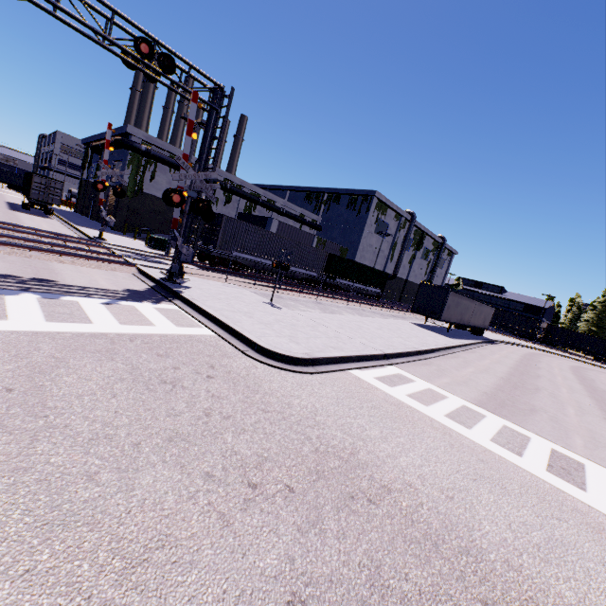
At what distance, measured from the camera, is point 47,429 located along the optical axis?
3.53 metres

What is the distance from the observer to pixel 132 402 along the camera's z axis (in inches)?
176

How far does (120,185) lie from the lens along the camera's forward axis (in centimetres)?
3198

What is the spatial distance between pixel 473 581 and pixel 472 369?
13.2 meters

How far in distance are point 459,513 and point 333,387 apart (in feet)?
11.7

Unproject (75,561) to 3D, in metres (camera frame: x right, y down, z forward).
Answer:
(-1.75, 1.99, 2.33)

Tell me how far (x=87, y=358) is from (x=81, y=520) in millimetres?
3429

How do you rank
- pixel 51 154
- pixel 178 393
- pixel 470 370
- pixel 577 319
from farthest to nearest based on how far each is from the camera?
pixel 51 154, pixel 577 319, pixel 470 370, pixel 178 393

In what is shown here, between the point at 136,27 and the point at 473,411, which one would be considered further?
the point at 136,27

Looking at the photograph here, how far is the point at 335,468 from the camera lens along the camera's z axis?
171 inches

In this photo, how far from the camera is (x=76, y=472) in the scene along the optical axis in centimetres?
309

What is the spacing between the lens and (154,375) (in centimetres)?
545

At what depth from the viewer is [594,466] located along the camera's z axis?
23.5 feet

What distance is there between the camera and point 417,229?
5934cm

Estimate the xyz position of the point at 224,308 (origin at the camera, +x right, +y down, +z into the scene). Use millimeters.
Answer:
(-2878, 192, 11164)

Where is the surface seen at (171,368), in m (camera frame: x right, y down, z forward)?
(-2.55, 1.28, 5.89)

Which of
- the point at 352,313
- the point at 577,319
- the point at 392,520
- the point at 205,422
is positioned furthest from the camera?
the point at 577,319

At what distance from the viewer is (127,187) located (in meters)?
31.9

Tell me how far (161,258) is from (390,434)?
61.3 ft

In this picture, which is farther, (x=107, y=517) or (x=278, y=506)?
(x=278, y=506)

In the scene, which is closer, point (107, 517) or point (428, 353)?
point (107, 517)

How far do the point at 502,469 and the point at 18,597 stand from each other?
6.88m

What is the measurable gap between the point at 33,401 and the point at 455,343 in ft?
72.3
